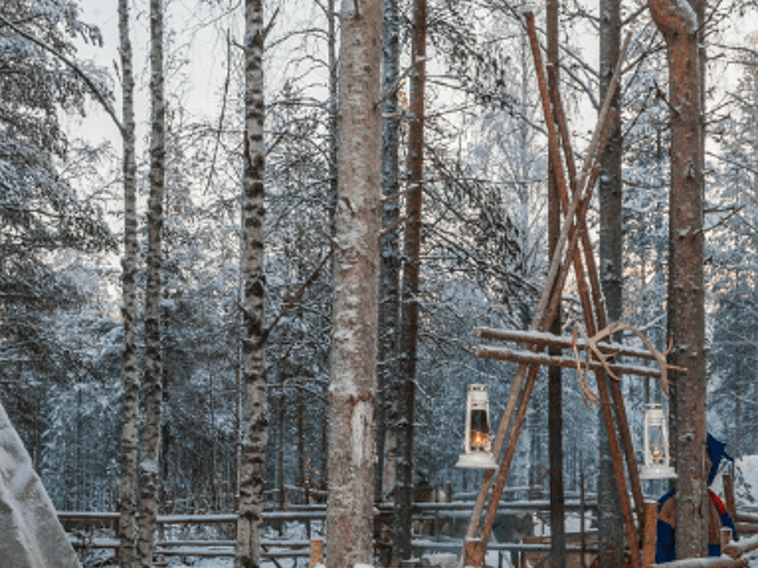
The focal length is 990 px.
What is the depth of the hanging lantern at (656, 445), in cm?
501.0
